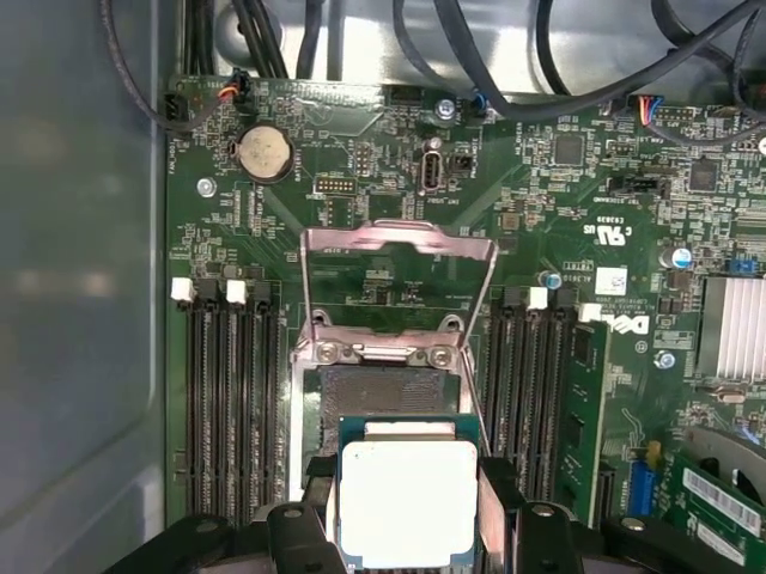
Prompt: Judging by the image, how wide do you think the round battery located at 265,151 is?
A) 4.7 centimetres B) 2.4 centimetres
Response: B

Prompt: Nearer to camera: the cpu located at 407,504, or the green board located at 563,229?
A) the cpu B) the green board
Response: A

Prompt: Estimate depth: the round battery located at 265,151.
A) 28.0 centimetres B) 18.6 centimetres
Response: B

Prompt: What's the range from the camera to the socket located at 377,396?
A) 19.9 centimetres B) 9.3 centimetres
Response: A

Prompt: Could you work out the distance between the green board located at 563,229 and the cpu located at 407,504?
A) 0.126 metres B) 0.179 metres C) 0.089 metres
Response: A

